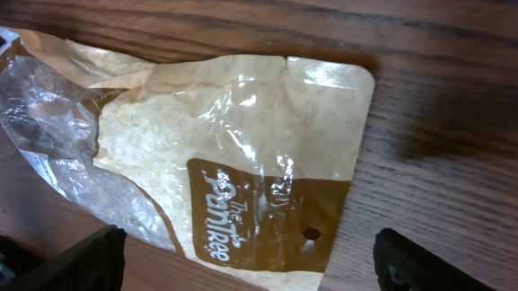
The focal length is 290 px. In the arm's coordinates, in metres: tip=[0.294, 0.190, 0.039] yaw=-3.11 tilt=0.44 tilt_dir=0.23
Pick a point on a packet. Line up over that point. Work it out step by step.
Packet: pixel (227, 132)
Going straight down, the gripper lands at: (284, 192)
Gap right in the image ≈ -0.022 m
Gap up in the image ≈ 0.024 m
Image right, in the arm's axes = (cos(yaw), sin(yaw)) = (cos(-3.11), sin(-3.11)) = (-1.000, -0.032)
Image up, in the arm's axes = (-sin(yaw), cos(yaw)) = (0.032, -1.000)
Move = gap right * image right + gap up * image up = -0.022 * (-1.000, -0.032) + 0.024 * (0.032, -1.000) = (0.023, -0.023) m
Target = tip + move = (0.294, 0.190) + (0.023, -0.023) = (0.317, 0.167) m
Length of the move = sqrt(0.023^2 + (-0.023)^2) = 0.033 m
Lined up before the move (within 0.02 m)? 0.033 >= 0.02, so no
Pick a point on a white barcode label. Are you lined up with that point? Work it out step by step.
White barcode label: pixel (38, 159)
Going straight down, the gripper lands at: (284, 192)
Gap right in the image ≈ -0.146 m
Gap up in the image ≈ -0.018 m, after correcting for the viewing angle (in raw pixels, the point is above the landing spot)
Image right, in the arm's axes = (cos(yaw), sin(yaw)) = (cos(-3.11), sin(-3.11)) = (-1.000, -0.032)
Image up, in the arm's axes = (-sin(yaw), cos(yaw)) = (0.032, -1.000)
Move = gap right * image right + gap up * image up = -0.146 * (-1.000, -0.032) + (-0.018) * (0.032, -1.000) = (0.145, 0.023) m
Target = tip + move = (0.294, 0.190) + (0.145, 0.023) = (0.439, 0.213) m
Length of the move = sqrt(0.145^2 + 0.023^2) = 0.147 m
Lined up (within 0.02 m)? 0.147 >= 0.02, so no
